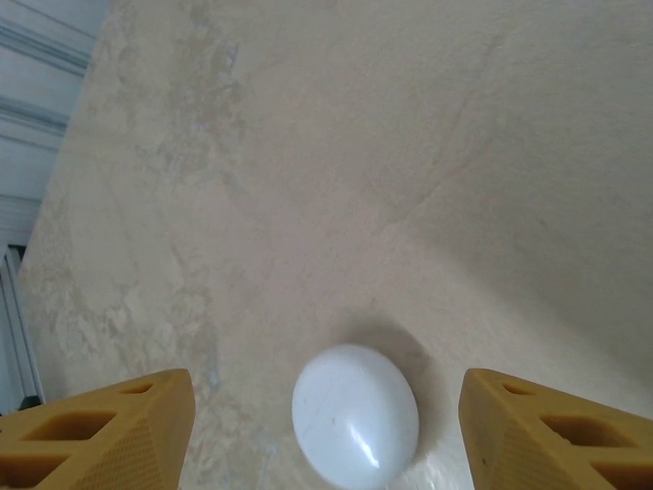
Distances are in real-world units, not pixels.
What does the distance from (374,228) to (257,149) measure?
8.7 cm

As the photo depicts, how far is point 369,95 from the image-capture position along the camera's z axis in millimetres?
169

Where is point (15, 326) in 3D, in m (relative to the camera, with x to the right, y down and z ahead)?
(-0.352, 0.096, 0.455)

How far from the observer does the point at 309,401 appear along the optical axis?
147 millimetres

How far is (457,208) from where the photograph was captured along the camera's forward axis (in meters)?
0.140

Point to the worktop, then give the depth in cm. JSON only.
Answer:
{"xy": [357, 153], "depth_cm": 17.0}

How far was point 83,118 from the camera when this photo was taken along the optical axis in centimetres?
38.1

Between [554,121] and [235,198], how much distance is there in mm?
155

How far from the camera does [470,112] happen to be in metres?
0.140

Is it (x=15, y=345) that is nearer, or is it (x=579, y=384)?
(x=579, y=384)

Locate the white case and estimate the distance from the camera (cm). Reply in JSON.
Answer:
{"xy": [355, 413], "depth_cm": 13.6}

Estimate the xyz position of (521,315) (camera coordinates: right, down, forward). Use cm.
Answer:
(6.1, 2.3, 12.4)

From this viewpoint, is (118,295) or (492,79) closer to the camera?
(492,79)

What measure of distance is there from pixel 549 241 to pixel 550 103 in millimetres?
43

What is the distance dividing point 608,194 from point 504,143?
0.113 ft

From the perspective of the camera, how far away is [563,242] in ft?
0.389

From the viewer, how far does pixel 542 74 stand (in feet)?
0.416

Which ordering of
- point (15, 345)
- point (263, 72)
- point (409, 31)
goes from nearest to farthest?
point (409, 31) < point (263, 72) < point (15, 345)

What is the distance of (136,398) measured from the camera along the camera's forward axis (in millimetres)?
76
